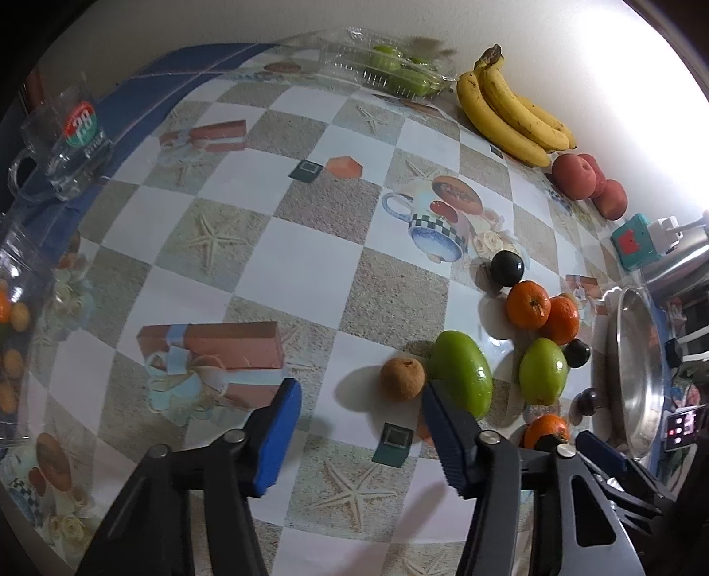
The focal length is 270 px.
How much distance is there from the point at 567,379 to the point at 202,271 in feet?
1.005

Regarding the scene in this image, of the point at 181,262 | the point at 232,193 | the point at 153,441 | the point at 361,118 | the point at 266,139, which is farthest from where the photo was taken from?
the point at 361,118

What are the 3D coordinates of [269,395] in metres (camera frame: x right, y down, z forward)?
(-0.049, 0.045, 0.138)

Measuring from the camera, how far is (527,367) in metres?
0.161

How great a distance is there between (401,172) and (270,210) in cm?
11.7

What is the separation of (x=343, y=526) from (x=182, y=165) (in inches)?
11.37

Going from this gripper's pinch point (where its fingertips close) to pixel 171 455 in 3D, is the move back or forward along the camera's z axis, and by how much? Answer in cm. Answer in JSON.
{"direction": "back", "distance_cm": 6.9}

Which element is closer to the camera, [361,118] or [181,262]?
[181,262]

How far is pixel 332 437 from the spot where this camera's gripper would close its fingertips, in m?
0.038

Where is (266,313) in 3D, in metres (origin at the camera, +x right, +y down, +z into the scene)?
(-0.054, 0.001, 0.152)

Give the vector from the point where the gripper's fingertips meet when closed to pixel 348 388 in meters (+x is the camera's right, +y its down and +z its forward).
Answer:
(-0.006, 0.008, 0.019)

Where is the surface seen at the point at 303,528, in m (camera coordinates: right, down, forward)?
(-0.032, 0.124, 0.117)

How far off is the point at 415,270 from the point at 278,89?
0.836 feet

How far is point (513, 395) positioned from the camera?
0.173m

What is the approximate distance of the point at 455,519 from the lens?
135 millimetres

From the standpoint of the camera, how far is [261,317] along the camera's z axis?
15.0cm

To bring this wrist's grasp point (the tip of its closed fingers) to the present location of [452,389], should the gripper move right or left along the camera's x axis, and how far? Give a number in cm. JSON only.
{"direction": "right", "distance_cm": 4.9}

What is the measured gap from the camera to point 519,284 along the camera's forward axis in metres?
0.178

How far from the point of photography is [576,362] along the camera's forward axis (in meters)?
0.183

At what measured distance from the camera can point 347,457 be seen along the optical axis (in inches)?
5.37

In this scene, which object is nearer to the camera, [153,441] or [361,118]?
[153,441]

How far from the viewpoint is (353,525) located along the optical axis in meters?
0.123

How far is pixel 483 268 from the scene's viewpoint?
201 mm

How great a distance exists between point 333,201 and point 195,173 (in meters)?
0.118

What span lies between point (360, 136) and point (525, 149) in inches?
8.94

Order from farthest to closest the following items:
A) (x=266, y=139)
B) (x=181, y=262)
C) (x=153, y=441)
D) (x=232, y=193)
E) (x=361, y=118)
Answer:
1. (x=361, y=118)
2. (x=266, y=139)
3. (x=232, y=193)
4. (x=181, y=262)
5. (x=153, y=441)
